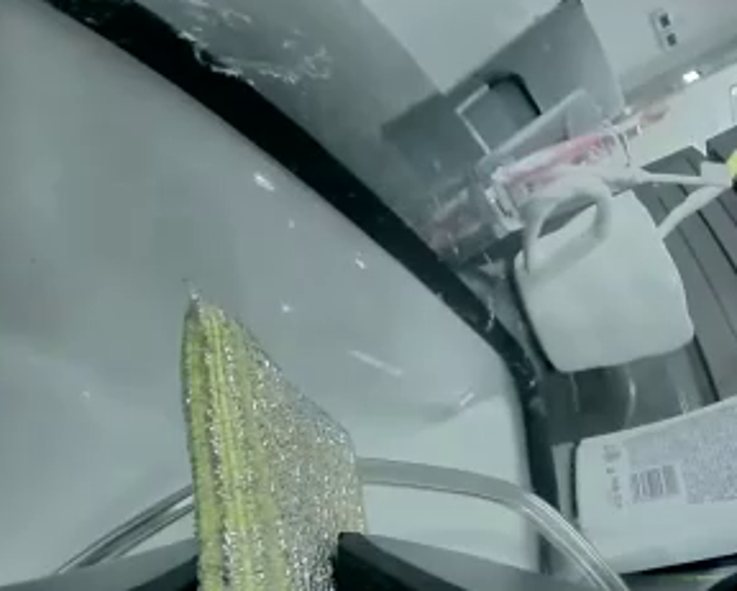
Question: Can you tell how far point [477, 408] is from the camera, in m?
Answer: About 0.22 metres

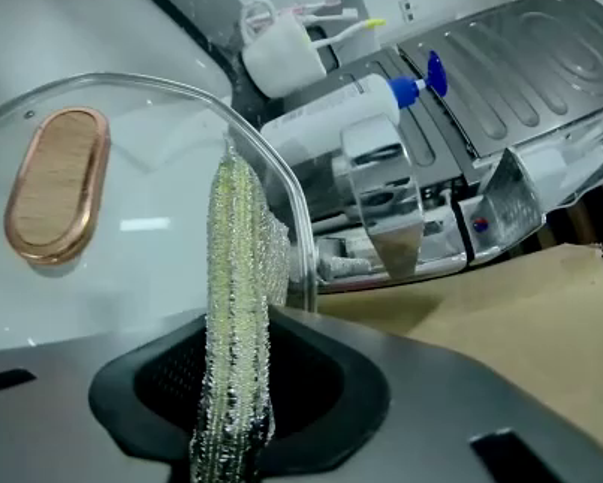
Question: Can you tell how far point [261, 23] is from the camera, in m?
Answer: About 0.20 metres

